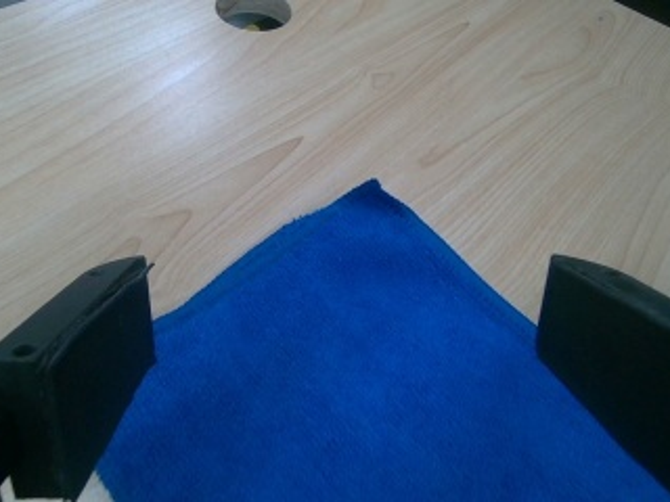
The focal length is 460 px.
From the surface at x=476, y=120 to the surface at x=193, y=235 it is 17.5 cm.
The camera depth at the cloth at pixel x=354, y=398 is 16.4 cm.
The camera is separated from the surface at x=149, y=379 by 15.3 cm.
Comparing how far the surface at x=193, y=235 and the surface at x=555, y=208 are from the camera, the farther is the surface at x=555, y=208.
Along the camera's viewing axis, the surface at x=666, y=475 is 7.2 cm out.
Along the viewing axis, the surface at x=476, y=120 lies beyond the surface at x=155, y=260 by 8.7 cm.
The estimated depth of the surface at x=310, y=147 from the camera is 23.2 cm.
